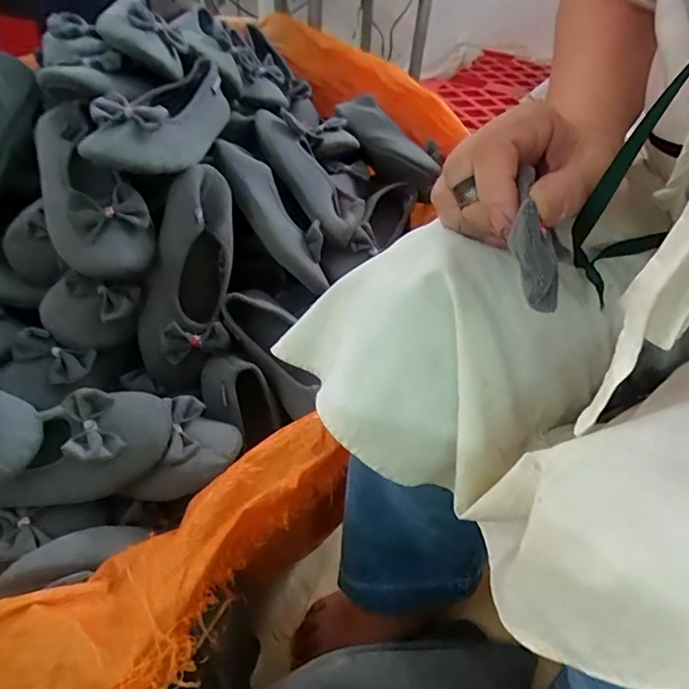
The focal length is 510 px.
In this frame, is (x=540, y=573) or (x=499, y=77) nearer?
(x=540, y=573)

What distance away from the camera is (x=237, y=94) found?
0.734 m

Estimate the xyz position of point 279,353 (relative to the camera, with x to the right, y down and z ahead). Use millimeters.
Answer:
(-44, 6, 344)

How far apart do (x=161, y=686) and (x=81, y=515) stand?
0.778ft

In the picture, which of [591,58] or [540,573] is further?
[591,58]

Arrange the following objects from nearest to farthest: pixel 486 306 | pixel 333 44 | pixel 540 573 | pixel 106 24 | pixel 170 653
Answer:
pixel 540 573 → pixel 486 306 → pixel 170 653 → pixel 106 24 → pixel 333 44

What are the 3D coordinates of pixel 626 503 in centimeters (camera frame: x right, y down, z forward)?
(11.3, 6.4, 20.4)

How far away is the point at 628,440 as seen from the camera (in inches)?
8.50

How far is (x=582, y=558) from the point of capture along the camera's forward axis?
21.4 cm

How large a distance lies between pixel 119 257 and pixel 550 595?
489 millimetres

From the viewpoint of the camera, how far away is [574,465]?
22.3 cm

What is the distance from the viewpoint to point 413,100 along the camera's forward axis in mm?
812

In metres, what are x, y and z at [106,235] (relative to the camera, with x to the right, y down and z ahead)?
(-0.245, -0.112, 0.526)

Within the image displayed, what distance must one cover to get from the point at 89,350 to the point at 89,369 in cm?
2.1

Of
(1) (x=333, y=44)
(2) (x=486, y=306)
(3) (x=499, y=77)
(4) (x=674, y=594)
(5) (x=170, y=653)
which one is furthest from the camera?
(3) (x=499, y=77)

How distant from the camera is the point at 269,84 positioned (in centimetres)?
80.1

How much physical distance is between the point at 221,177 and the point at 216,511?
382 mm

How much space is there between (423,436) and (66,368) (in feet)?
1.381

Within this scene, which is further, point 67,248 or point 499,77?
point 499,77

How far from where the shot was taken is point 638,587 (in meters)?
0.198

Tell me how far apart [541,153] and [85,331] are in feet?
1.557

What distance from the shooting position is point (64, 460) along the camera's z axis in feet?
1.559

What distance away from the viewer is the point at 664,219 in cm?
35.5
